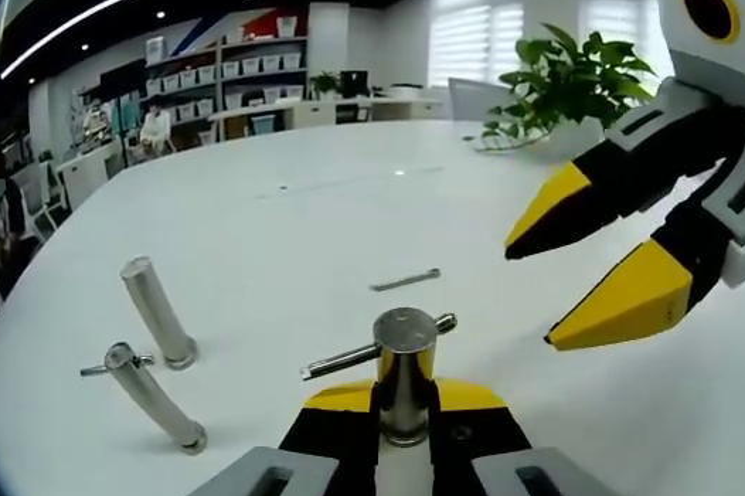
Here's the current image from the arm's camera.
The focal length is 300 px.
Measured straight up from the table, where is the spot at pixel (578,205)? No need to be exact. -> 4 in
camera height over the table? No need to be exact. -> 5 in
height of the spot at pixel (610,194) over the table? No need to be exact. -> 4 in
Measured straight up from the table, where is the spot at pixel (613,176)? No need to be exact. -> 4 in
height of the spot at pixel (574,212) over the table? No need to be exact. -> 4 in
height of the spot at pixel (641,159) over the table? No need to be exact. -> 5 in
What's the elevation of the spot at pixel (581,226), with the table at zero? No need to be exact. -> 3 in
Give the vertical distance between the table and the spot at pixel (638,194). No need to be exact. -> 4 in
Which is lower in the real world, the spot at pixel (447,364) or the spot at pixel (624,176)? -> The spot at pixel (447,364)
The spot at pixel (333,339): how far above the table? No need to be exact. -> 0 in
